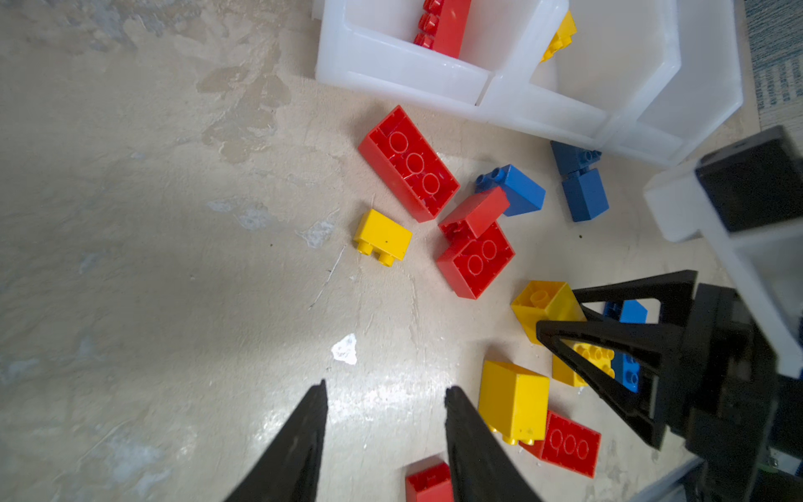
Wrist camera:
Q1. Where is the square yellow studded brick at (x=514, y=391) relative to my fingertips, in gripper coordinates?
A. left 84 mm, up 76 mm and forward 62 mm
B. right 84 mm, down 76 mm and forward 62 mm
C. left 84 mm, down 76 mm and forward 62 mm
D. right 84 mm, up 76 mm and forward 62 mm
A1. B

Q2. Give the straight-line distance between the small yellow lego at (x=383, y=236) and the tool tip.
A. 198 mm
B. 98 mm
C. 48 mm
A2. B

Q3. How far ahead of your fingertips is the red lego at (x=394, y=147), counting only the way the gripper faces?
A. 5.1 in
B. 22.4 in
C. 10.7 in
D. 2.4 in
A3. A

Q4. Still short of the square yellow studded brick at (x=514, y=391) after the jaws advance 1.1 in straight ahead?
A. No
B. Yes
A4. B

